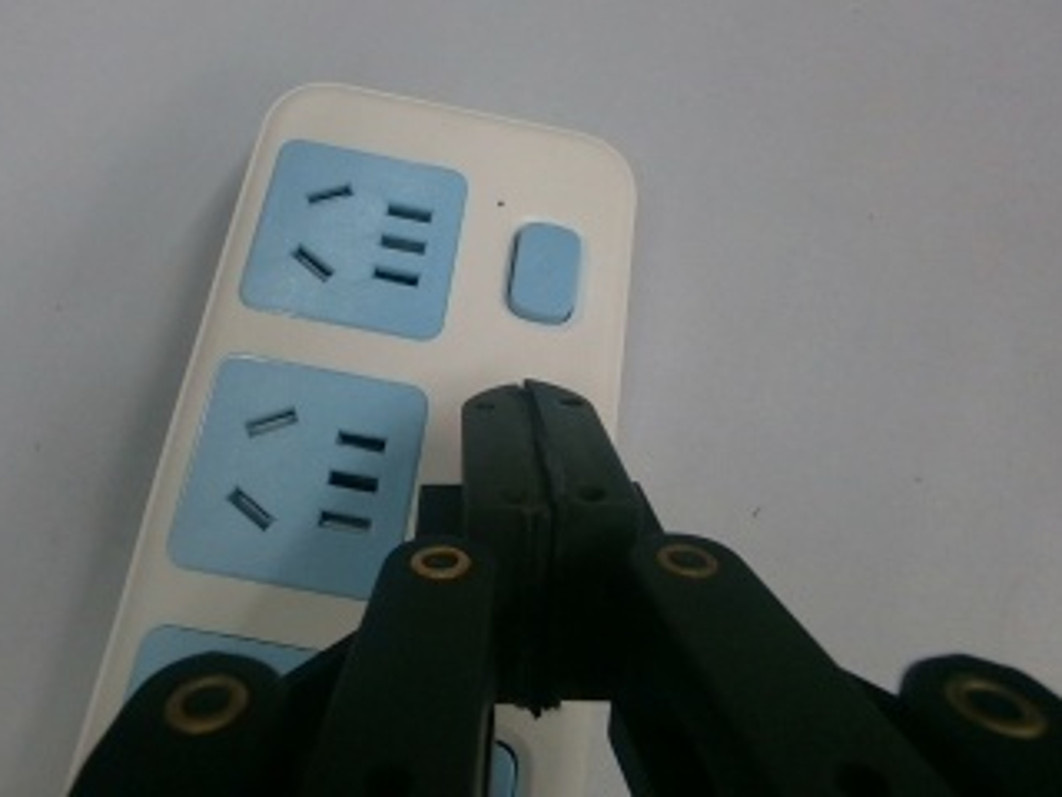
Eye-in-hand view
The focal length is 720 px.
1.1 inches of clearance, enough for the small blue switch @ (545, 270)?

Yes.

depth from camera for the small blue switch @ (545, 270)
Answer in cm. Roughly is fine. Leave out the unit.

13

